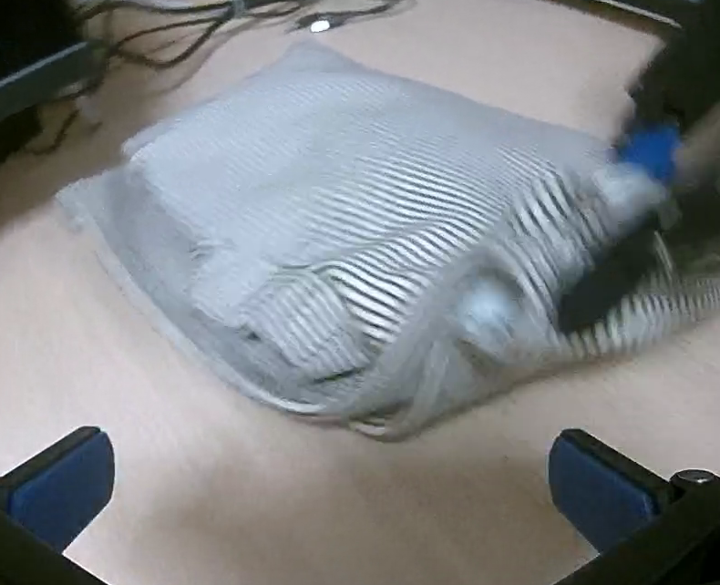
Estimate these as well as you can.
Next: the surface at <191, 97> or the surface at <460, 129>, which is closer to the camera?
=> The surface at <460, 129> is closer.
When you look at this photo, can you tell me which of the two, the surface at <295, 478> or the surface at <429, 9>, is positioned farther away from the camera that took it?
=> The more distant is the surface at <429, 9>.
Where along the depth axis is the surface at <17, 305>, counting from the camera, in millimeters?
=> Around 317 mm.
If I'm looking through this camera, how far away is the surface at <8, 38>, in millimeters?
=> I'd estimate 268 mm.
